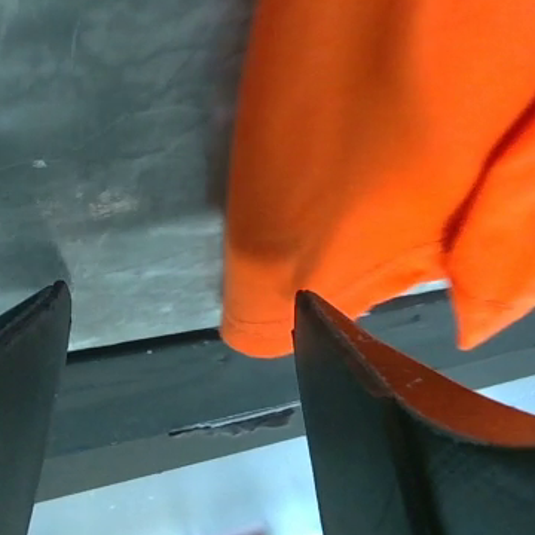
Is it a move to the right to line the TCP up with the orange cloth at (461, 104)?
Yep.
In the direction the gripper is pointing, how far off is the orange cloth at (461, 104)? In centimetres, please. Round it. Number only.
3
